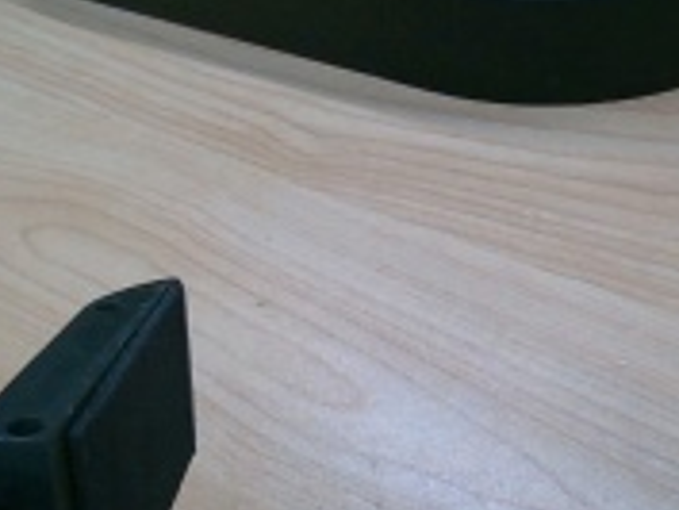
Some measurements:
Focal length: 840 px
Q: Calculate the distance from the spot at pixel (420, 182) to the spot at pixel (224, 67).
A. 7 in
B. 5 in
C. 2 in
D. 3 in
A: D
Q: Next: the spot at pixel (224, 67) or the spot at pixel (235, 316), which is closer to the camera?
A. the spot at pixel (235, 316)
B. the spot at pixel (224, 67)
A: A
Q: Work out how far the spot at pixel (496, 132) is from the spot at pixel (201, 136).
A. 5 in
B. 2 in
C. 1 in
D. 3 in
A: D
Q: Which is the closer of the two, the spot at pixel (569, 216) or the spot at pixel (243, 170)?
A. the spot at pixel (243, 170)
B. the spot at pixel (569, 216)
A: B
